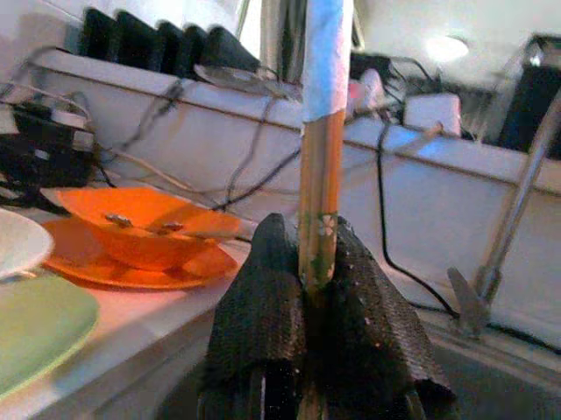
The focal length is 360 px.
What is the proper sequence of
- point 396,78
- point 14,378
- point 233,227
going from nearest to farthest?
point 14,378, point 233,227, point 396,78

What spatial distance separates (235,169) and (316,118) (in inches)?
20.19

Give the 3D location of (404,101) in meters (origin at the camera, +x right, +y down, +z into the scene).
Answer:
(0.174, -0.146, 0.482)

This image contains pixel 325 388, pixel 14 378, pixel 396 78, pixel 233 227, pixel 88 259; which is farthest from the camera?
pixel 396 78

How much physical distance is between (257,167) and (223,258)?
0.18m

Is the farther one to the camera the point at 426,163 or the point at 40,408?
the point at 426,163

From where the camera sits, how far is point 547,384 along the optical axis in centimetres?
37.3

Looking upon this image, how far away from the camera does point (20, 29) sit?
662 millimetres

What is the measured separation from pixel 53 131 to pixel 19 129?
0.05m

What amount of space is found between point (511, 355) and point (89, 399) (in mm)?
437

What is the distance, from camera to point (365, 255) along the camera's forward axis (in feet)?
0.24

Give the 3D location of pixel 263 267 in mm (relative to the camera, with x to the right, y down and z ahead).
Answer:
(-3, 12, 68)

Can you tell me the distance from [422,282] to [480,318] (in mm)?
77

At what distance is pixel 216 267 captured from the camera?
0.41m

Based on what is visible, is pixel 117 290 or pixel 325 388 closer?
pixel 325 388

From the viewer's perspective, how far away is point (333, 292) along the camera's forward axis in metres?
0.07

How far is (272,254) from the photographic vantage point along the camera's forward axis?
0.07 meters

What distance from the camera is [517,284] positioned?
1.507 feet

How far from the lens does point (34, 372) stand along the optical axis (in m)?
0.19

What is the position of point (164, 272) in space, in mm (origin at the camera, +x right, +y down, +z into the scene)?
(-123, 71, 383)

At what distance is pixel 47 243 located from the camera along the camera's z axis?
8.53 inches

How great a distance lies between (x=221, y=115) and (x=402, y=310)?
55.9 cm

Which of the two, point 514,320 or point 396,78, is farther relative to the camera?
point 396,78
